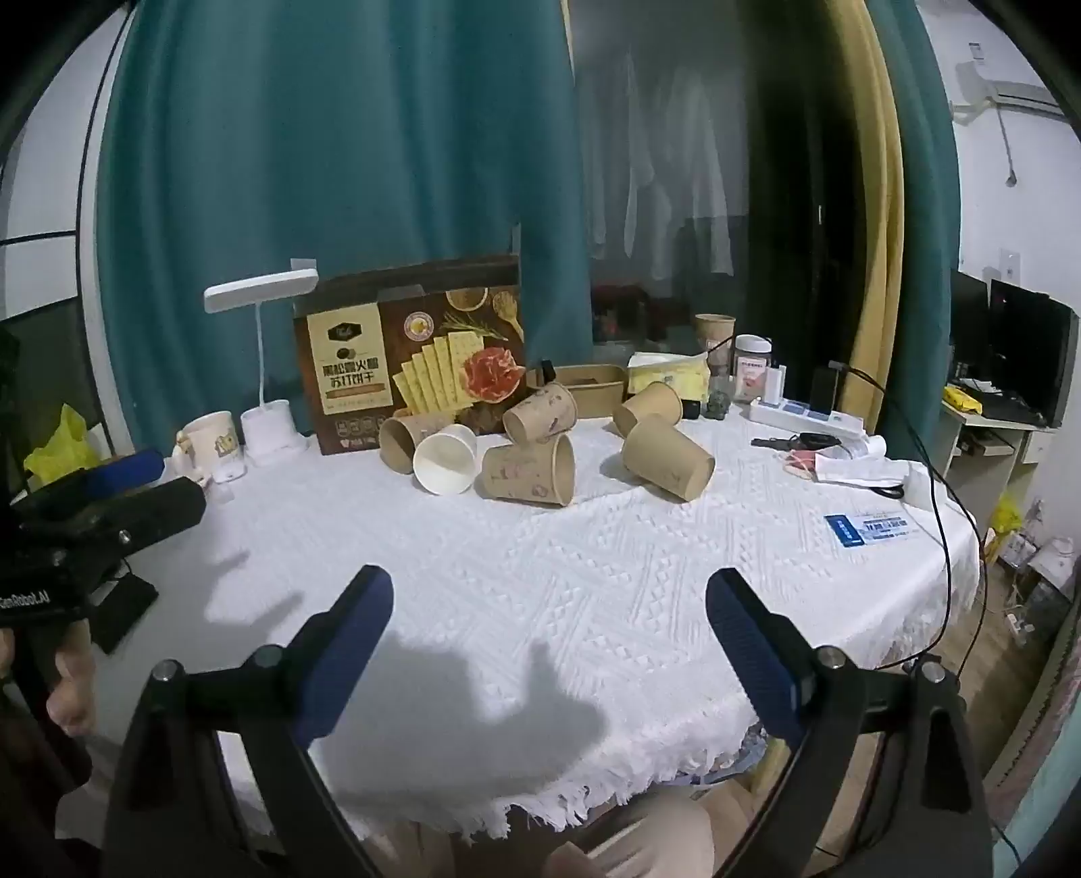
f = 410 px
Relative position in the image: is the brown cup @ <659, 452> right or left of the white cup @ <444, 461>?
right
Is the brown cup @ <659, 452> thinner than 3 cm across? Write 1 for yes and 0 for no.
0
